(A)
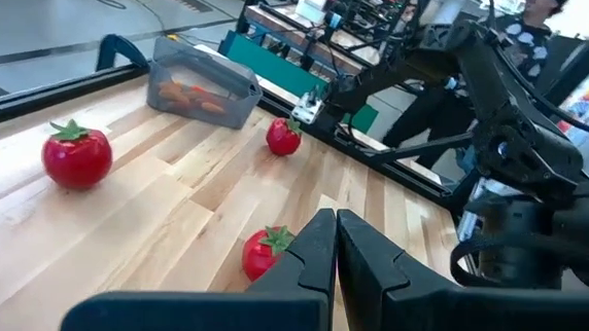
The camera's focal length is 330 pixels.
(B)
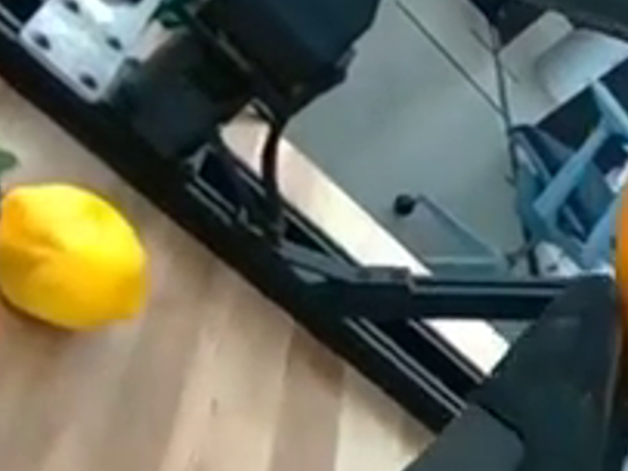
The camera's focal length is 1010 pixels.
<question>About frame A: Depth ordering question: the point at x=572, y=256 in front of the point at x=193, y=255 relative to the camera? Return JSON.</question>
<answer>{"result": true}</answer>
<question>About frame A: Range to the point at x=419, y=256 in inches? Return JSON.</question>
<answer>{"result_in": 22.7}</answer>
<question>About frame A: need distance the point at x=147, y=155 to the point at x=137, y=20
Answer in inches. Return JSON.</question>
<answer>{"result_in": 130.0}</answer>
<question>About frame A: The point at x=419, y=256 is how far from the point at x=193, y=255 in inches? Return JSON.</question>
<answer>{"result_in": 15.5}</answer>
